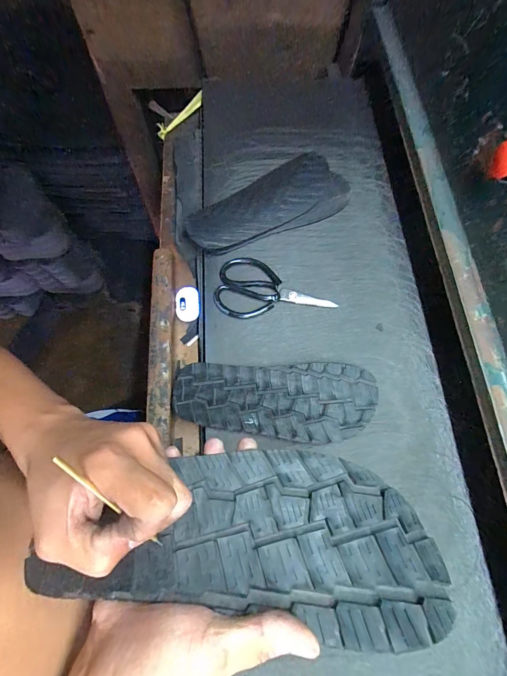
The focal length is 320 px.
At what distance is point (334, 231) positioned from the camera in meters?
0.55

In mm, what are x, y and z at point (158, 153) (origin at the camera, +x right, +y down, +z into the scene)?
(-336, -652, 1118)

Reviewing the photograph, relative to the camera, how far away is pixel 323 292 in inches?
20.14

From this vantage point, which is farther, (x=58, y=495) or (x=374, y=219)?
(x=374, y=219)

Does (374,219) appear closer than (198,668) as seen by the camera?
No

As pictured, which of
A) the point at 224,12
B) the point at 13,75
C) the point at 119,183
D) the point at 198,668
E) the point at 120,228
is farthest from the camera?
the point at 120,228

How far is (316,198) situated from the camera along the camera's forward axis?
21.46 inches

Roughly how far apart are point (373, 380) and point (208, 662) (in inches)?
14.55

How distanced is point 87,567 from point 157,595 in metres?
0.05

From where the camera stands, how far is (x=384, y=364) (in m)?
0.48

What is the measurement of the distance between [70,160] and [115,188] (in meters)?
0.17

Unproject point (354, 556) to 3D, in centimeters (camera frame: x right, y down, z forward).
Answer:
(6.8, 14.6, 21.2)

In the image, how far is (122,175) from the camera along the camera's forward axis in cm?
119.3

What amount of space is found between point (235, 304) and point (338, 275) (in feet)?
0.59

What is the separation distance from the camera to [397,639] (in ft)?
0.60

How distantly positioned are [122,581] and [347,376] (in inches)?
13.74

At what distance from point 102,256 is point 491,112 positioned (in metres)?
1.54

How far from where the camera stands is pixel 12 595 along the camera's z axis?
0.21 m

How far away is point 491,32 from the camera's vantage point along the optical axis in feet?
1.22

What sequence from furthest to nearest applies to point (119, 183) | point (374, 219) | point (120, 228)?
point (120, 228) → point (119, 183) → point (374, 219)

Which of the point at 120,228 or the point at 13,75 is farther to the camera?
the point at 120,228

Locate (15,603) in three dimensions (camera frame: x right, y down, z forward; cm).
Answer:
(-16.1, 18.0, 21.4)

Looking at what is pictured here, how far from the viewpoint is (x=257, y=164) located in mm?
585
